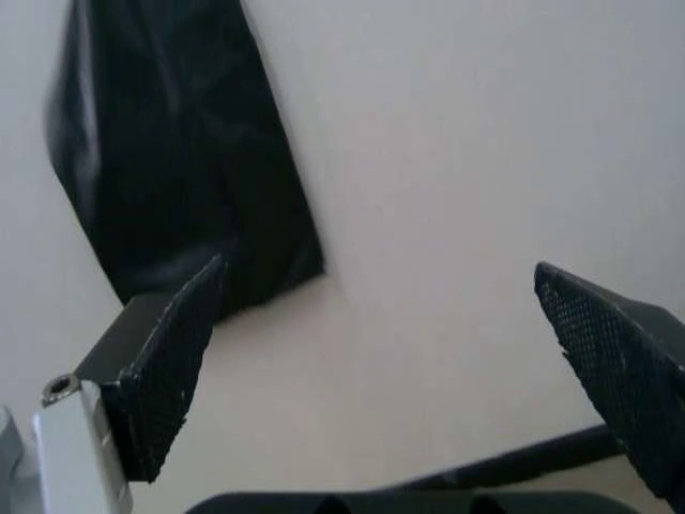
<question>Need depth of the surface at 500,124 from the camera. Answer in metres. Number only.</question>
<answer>0.441</answer>
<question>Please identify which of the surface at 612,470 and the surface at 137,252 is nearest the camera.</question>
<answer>surface at 137,252</answer>
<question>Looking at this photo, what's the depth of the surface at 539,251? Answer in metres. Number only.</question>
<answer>0.485</answer>
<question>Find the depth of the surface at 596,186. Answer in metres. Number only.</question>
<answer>0.454</answer>
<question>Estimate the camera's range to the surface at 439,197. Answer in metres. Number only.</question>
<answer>0.474</answer>
